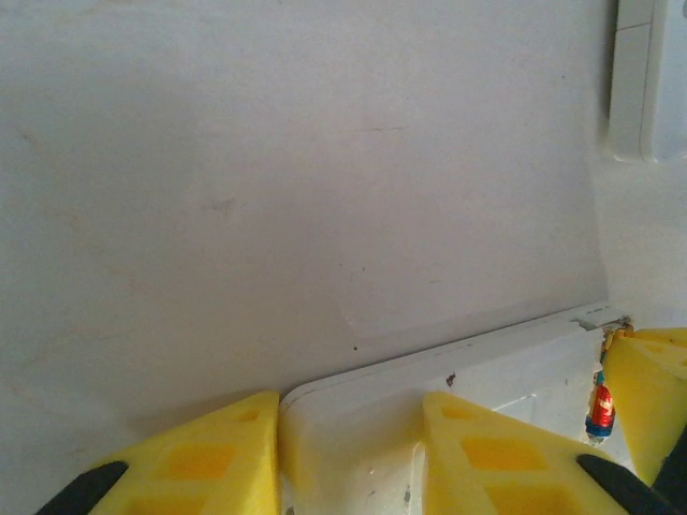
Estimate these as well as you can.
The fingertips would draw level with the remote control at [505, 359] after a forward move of 0.016 m.
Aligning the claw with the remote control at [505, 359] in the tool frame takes 0.039 m right and 0.002 m up.
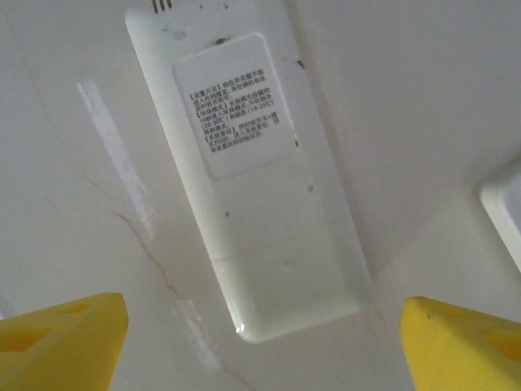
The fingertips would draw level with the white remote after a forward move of 0.029 m.
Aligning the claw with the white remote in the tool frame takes 0.006 m left and 0.029 m up.
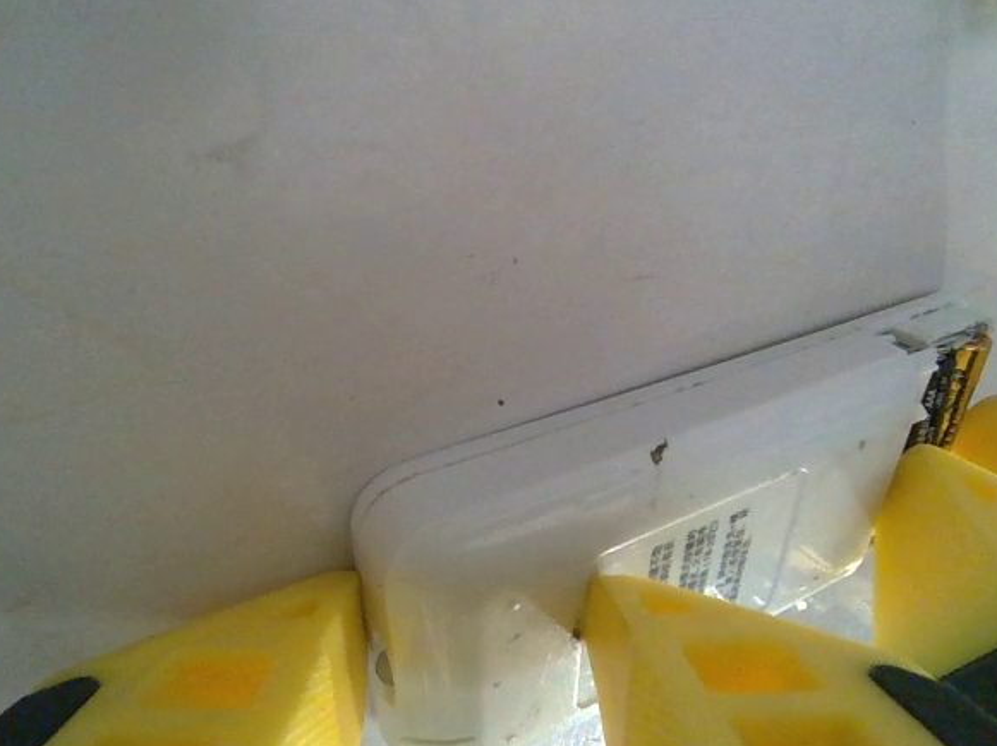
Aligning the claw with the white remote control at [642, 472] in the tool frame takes 0.021 m right and 0.020 m up.
